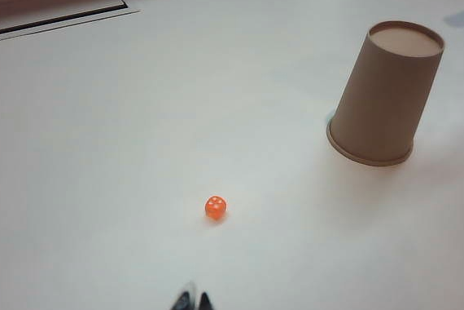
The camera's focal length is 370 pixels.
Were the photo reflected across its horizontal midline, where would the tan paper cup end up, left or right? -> Right.
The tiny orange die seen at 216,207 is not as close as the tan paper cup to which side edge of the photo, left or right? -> Right.
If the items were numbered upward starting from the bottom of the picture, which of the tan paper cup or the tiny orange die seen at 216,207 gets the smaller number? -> The tiny orange die.
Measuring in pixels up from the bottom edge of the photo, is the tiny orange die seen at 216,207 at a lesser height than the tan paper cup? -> Yes.
